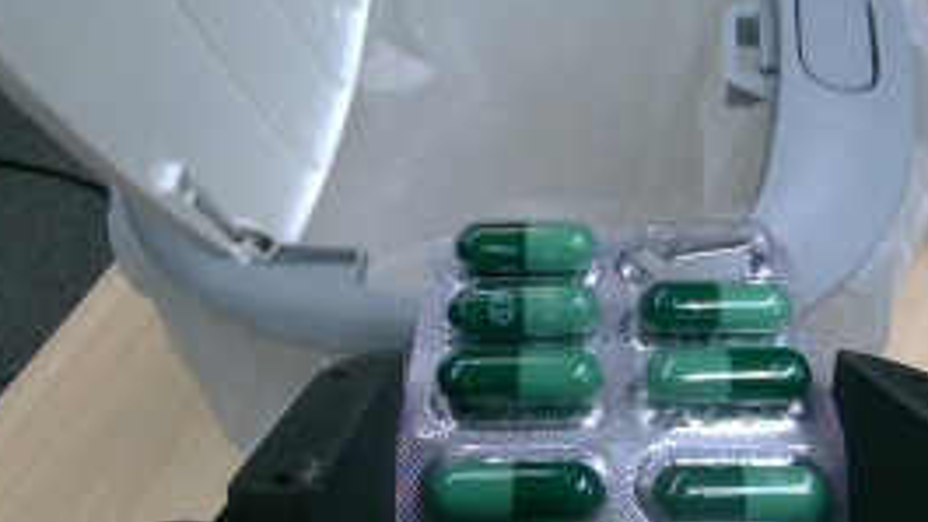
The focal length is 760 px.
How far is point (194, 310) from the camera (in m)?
0.196
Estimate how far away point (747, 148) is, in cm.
22.1
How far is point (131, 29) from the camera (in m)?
0.149
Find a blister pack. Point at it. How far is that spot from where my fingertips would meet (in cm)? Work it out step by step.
Where the fingertips would meet: at (614, 404), depth ≈ 11.4 cm
Blister pack: at (625, 509), depth ≈ 8.5 cm
Ahead = object depth − fingertip depth = 8.5 − 11.4 = -2.9 cm
Right of the fingertips ≈ -0.1 cm
Down from the fingertips ≈ 1.0 cm
Straight-line distance = √(ahead² + right² + down²) = √((-2.9)² + (-0.1)² + 1.0²) = 3.1 cm
